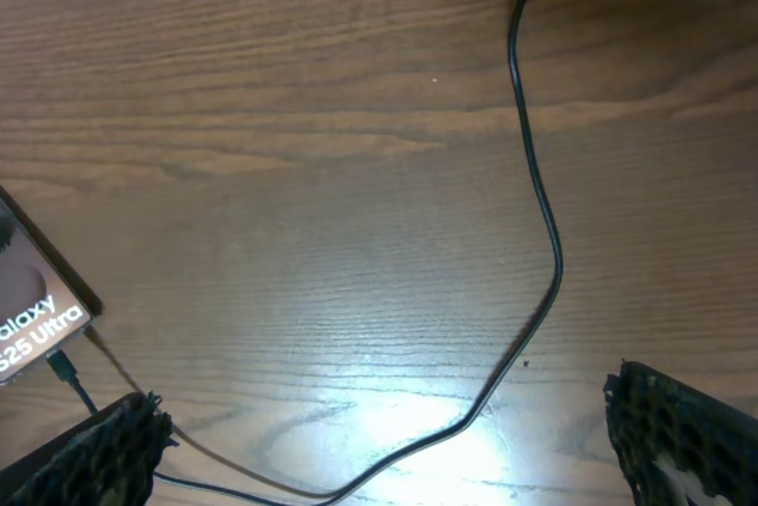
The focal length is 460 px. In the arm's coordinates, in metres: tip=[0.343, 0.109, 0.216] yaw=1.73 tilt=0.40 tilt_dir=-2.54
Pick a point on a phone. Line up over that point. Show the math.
Phone: at (14, 311)
Going straight down, the gripper lands at: (426, 279)
Error right in the picture ≈ -0.321 m
Error up in the picture ≈ -0.033 m
Picture right, in the arm's axes = (cos(yaw), sin(yaw)) = (cos(1.73), sin(1.73)) = (-0.159, 0.987)
Picture up, in the arm's axes = (-sin(yaw), cos(yaw)) = (-0.987, -0.159)
Move = error right * picture right + error up * picture up = -0.321 * (-0.159, 0.987) + (-0.033) * (-0.987, -0.159) = (0.084, -0.312) m
New position = tip + move = (0.343, 0.109) + (0.084, -0.312) = (0.427, -0.203) m
Length of the move = sqrt(0.084^2 + (-0.312)^2) = 0.323 m
Lined up already (within 0.02 m)? 0.323 >= 0.02, so no
